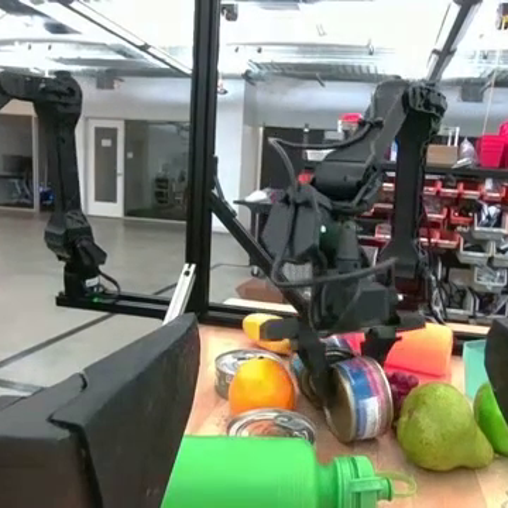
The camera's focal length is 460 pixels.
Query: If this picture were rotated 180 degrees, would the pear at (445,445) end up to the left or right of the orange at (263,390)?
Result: left
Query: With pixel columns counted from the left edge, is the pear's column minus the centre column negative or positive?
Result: positive
